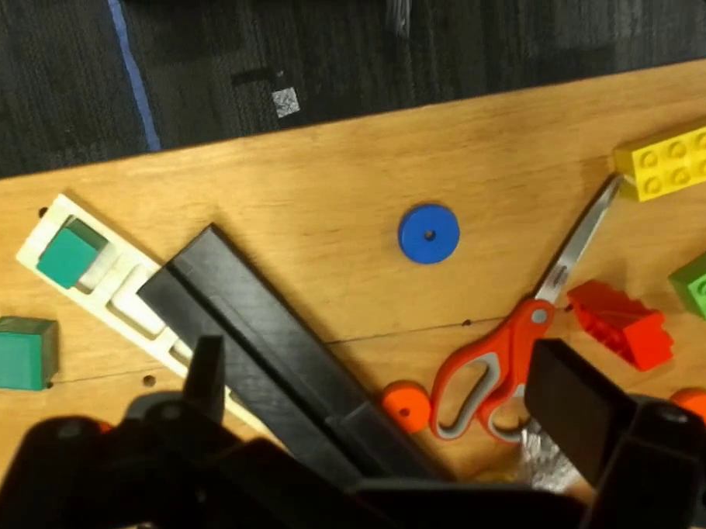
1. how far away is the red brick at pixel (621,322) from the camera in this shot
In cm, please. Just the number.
32.9
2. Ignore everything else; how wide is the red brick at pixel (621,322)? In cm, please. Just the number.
3.4
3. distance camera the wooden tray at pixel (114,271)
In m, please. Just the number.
0.369
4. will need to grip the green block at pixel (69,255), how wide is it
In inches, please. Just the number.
1.1
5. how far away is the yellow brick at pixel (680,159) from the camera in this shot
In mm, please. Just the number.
336
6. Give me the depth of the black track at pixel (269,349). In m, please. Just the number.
0.369
